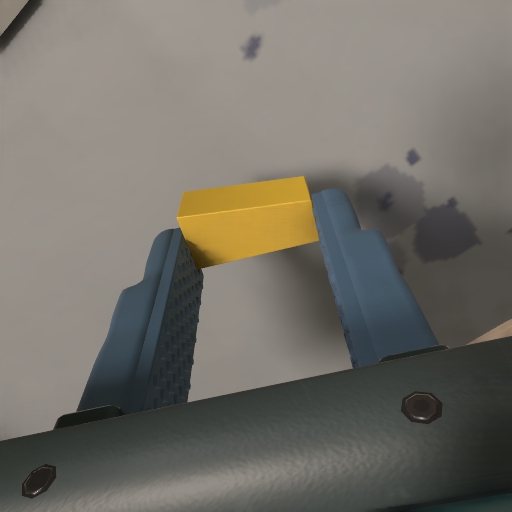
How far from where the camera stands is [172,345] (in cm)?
11.2

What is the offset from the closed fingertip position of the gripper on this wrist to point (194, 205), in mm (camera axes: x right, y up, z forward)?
(-19, 9, -6)

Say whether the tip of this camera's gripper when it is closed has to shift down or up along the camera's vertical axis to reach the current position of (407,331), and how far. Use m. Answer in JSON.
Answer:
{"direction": "down", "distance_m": 0.020}

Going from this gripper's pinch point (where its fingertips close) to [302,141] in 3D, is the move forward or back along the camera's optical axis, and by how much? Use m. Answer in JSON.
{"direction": "forward", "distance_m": 0.048}

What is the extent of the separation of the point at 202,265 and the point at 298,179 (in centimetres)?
4.1

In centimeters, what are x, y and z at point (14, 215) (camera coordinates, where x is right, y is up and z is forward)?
(-11.0, 1.8, 21.6)

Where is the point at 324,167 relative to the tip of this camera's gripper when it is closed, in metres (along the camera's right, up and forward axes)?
(0.030, 0.032, 0.055)

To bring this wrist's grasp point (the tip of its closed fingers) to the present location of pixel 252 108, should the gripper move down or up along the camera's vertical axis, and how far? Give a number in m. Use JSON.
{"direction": "up", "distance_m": 0.054}

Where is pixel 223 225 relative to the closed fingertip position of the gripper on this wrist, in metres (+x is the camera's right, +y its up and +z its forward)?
(-0.009, 0.003, -0.010)

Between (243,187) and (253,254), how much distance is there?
0.88 inches

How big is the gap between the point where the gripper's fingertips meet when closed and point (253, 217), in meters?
0.01

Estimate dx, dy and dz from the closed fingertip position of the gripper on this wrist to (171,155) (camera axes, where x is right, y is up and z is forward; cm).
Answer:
(-3.6, 3.7, 5.0)

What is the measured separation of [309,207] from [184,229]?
0.04 m

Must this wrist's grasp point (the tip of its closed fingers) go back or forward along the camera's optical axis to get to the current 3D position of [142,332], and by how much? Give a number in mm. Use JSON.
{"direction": "back", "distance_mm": 46}

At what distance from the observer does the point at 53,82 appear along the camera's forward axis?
0.611 ft

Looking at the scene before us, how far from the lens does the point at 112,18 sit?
0.17 meters

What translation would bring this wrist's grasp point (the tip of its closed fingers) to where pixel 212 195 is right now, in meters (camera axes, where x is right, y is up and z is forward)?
(-0.013, 0.013, -0.001)

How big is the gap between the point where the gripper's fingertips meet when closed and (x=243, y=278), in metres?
0.09

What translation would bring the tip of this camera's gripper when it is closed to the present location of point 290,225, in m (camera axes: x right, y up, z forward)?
(0.011, 0.003, -0.009)

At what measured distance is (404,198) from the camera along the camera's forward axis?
0.21 m
